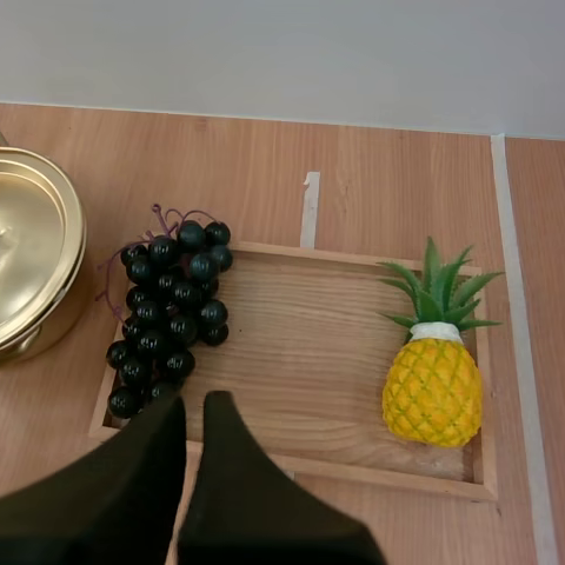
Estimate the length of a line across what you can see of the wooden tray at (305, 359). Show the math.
Real span: about 15.8 cm
Edges: (334, 477), (367, 257)
Span in pixels = sqrt((367 - 334)^2 + (477 - 257)^2) = 222 px
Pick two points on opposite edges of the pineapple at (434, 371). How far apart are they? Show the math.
Real span: about 11.0 cm
Edges: (429, 443), (442, 265)
Span in pixels = sqrt((442 - 429)^2 + (443 - 265)^2) = 178 px
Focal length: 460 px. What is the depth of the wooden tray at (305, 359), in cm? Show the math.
Depth = focal length * real span / span in pixels = 460 * 15.8 / 222 = 32.7 cm
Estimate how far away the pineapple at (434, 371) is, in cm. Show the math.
Depth = focal length * real span / span in pixels = 460 * 11.0 / 178 = 28.4 cm
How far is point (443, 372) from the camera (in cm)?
26.6
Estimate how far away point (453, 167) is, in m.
0.407
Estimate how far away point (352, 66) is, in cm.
37.5
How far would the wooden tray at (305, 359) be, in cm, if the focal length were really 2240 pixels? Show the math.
Depth = focal length * real span / span in pixels = 2240 * 15.8 / 222 = 159.4 cm
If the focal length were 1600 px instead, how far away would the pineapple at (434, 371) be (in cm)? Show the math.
Depth = focal length * real span / span in pixels = 1600 * 11.0 / 178 = 98.9 cm
